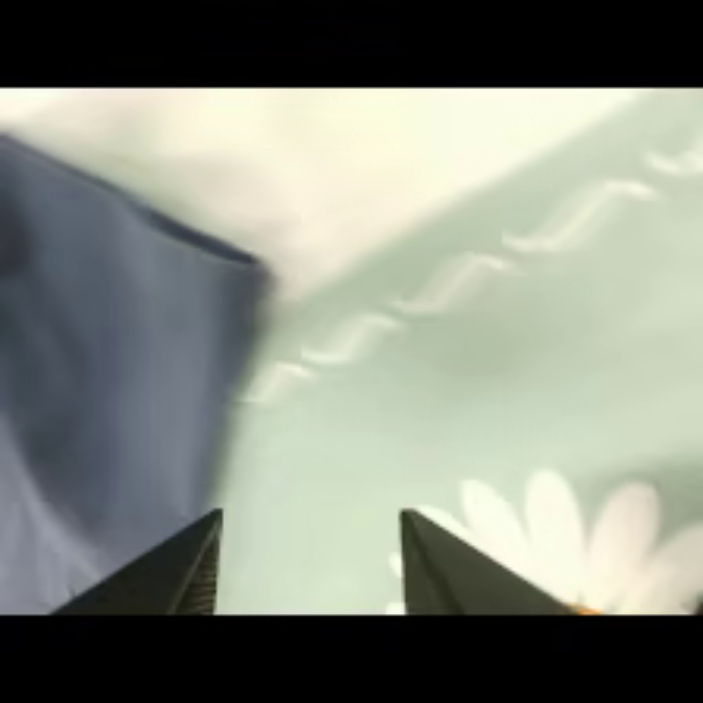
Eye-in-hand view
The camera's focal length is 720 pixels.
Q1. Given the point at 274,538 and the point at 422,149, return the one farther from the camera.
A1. point at 274,538

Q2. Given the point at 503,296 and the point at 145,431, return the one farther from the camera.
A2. point at 145,431

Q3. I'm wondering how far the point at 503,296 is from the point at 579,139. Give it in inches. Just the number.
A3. 1.7

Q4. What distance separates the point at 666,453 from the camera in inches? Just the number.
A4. 7.4

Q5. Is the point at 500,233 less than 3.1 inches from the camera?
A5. No

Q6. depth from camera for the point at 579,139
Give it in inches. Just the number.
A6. 6.8

